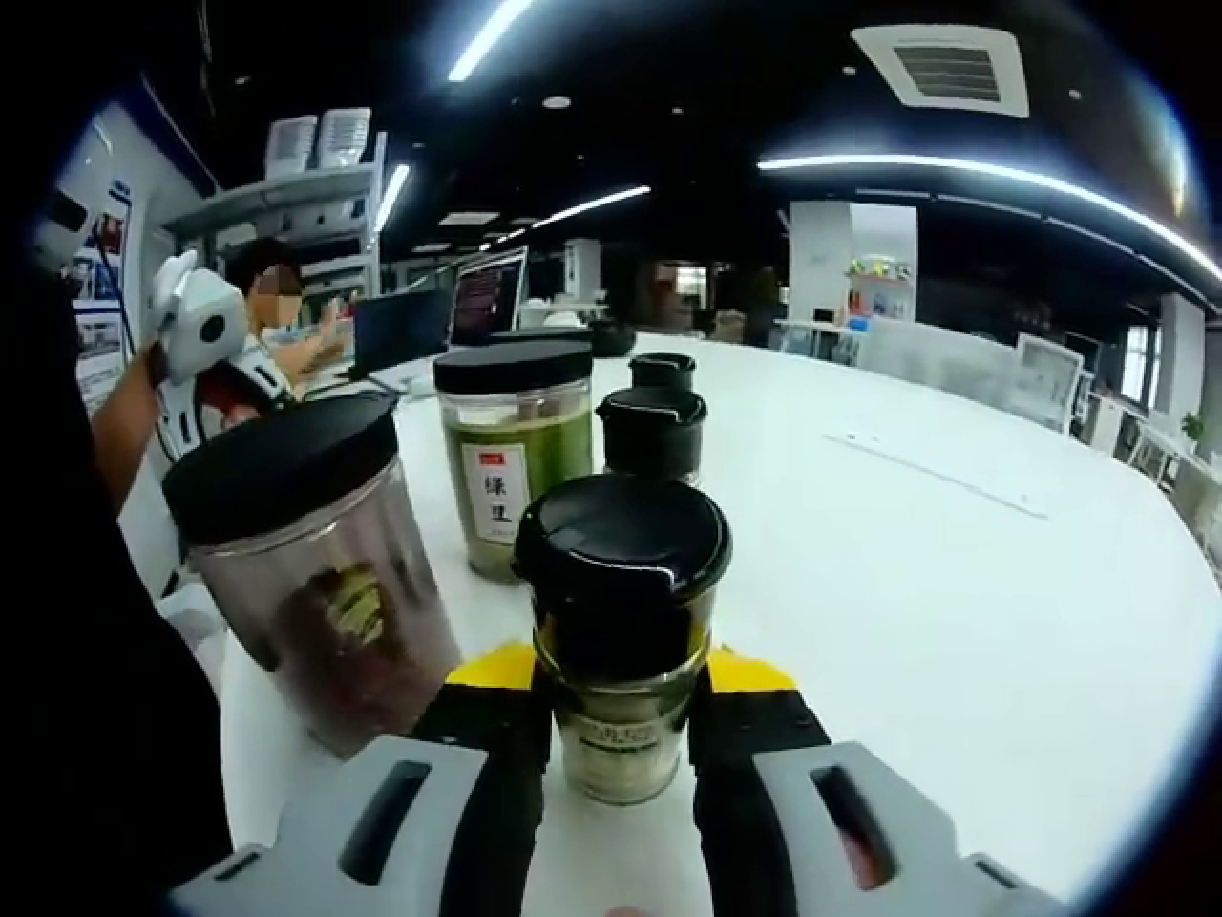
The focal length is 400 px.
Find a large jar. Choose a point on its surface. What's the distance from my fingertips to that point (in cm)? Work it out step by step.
Where the fingertips would meet: at (652, 624), depth: about 12.8 cm
Large jar: at (516, 400), depth: about 17.4 cm
Forward = object depth - fingertip depth = 17.4 - 12.8 = 4.6 cm
Right of the fingertips: about -5.7 cm
Down from the fingertips: about -8.2 cm
Straight-line distance = sqrt(forward^2 + right^2 + down^2) = sqrt(4.6^2 + (-5.7)^2 + (-8.2)^2) = 11.0 cm
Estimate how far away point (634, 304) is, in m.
5.386
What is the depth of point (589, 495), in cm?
8.5
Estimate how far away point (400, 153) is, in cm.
252.0
